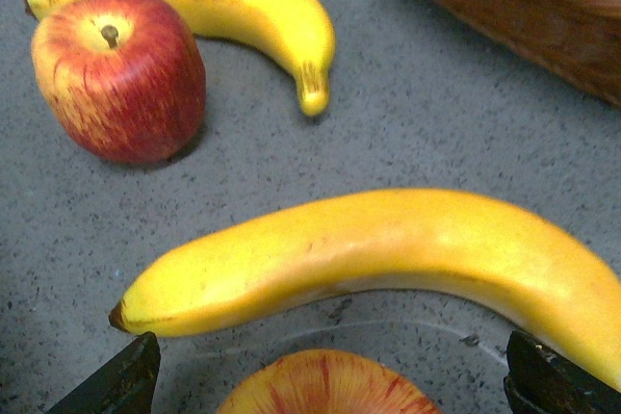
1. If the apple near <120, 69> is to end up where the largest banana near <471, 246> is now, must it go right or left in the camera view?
right
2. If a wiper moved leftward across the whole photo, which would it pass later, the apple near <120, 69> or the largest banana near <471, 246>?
the apple
